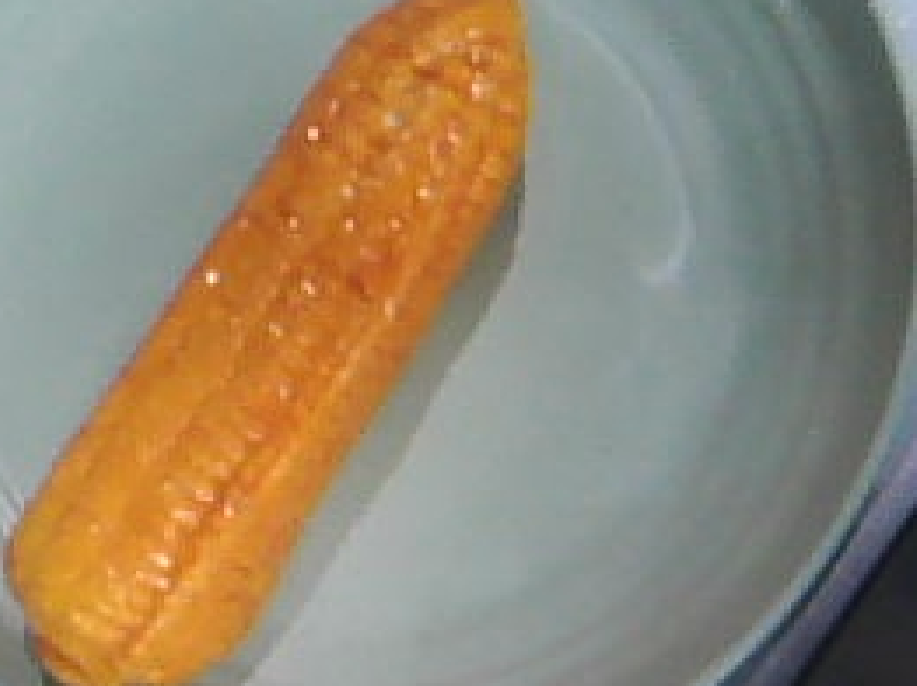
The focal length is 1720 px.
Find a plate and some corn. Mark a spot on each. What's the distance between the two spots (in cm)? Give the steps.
Plate: at (621, 460), depth ≈ 30.9 cm
Corn: at (159, 530), depth ≈ 27.7 cm
Offset in the image plane ≈ 7.6 cm
Depth offset = 30.9 − 27.7 = 3.2 cm
Distance = √(offset in the image plane² + depth offset²) = √(7.6² + 3.2²) = 8.2 cm
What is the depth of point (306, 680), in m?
0.31
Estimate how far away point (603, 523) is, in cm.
30.8
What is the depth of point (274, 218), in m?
0.28
